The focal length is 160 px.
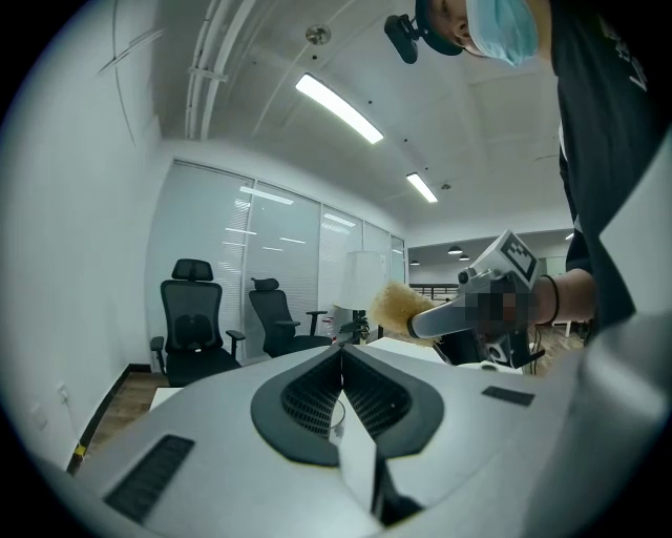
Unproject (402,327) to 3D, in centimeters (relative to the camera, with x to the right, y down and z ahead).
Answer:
(6.7, 6.3, 15.3)

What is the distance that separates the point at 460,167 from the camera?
2.761 meters

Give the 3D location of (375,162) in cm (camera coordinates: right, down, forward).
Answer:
(77.3, -218.8, 290.6)

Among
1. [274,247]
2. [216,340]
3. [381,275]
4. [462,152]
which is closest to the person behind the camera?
[381,275]

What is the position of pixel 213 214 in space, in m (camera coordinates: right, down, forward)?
(-1.455, -0.613, 1.524)

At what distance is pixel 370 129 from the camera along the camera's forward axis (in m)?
1.543

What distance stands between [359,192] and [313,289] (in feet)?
7.606

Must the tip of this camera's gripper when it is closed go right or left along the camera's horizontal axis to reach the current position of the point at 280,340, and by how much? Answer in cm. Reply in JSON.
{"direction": "left", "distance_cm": 53.0}

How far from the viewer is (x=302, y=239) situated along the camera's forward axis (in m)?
2.310

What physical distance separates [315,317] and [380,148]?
3.092 m

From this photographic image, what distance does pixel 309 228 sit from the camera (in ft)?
7.841

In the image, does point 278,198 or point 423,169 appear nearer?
point 278,198

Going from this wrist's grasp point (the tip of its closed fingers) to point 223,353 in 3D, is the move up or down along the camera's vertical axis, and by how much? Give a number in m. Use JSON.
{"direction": "down", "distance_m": 0.650}

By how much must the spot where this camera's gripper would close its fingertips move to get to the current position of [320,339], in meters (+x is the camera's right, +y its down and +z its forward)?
(-0.190, 0.708, 1.454)

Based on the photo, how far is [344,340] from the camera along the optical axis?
101.86 inches

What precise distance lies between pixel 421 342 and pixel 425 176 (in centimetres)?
433.7

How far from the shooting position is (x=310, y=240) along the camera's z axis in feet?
7.853

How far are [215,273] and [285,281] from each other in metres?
0.872

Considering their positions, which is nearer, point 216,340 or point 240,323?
point 216,340

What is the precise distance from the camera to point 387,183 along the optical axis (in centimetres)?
354.2

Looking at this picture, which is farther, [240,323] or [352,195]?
[352,195]

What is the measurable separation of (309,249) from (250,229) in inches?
35.03

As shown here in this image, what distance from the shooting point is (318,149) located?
2.544 meters

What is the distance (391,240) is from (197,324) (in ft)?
13.485

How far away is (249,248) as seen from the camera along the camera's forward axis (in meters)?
1.802

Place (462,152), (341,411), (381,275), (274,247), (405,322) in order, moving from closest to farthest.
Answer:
(405,322) → (341,411) → (381,275) → (274,247) → (462,152)

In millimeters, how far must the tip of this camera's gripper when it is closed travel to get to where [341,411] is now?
185
